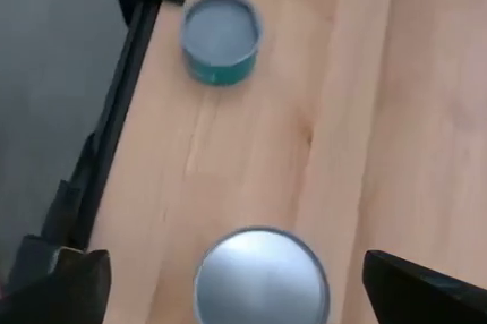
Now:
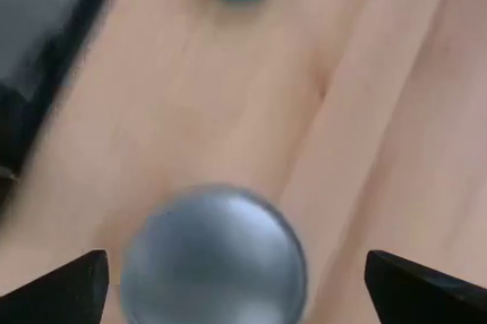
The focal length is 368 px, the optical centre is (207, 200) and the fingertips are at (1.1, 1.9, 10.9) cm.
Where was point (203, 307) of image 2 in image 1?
[256, 320]
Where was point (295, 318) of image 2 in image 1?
[325, 317]
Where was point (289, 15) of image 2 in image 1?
[270, 85]
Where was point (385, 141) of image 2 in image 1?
[367, 168]
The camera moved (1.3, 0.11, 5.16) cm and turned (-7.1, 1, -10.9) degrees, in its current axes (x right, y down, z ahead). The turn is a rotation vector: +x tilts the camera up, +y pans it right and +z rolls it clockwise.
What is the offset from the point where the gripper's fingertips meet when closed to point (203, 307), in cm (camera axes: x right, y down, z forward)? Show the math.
In image 1: (256, 320)
Lens distortion: small
Without the rotation = (256, 320) rotated by (7.1, -1, 10.9) degrees = (229, 278)
Shift in y = 278 − 307 = -29 px
Pixels from centre = 278 − 200 = 78 px
Depth = (focal length × move down − pixels from centre × move ahead) ÷ shift = (368 × 0.11 − 78 × 5.16) ÷ (-29) = (40.48 − 402.48) ÷ (-29) = -362 ÷ (-29) = 12.5 cm
Right of the camera = (x − centre x) × depth ÷ focal length = (203 − 207) × 12.5 ÷ 368 = -0.1 cm
Down from the camera = (y − centre y) × depth ÷ focal length = (307 − 200) × 12.5 ÷ 368 = 3.6 cm
Offset = (right, down, depth) − fingertips = (-0.1, 3.6, 12.5) − (1.1, 1.9, 10.9) = (-1.2, 1.7, 1.6) cm
Between the fingers? no
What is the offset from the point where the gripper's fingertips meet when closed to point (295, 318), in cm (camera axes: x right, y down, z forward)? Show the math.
In image 1: (325, 317)
Lens distortion: small
Without the rotation = (325, 317) rotated by (7.1, -1, 10.9) degrees = (295, 287)
Shift in y = 287 − 318 = -31 px
Pixels from centre = 287 − 200 = 87 px
Depth = (focal length × move down − pixels from centre × move ahead) ÷ shift = (368 × 0.11 − 87 × 5.16) ÷ (-31) = (40.48 − 448.92) ÷ (-31) = -408.44 ÷ (-31) = 13.2 cm
Right of the camera = (x − centre x) × depth ÷ focal length = (295 − 207) × 13.2 ÷ 368 = 3.2 cm
Down from the camera = (y − centre y) × depth ÷ focal length = (318 − 200) × 13.2 ÷ 368 = 4.2 cm
Offset = (right, down, depth) − fingertips = (3.2, 4.2, 13.2) − (1.1, 1.9, 10.9) = (2.1, 2.3, 2.3) cm
Between the fingers? no
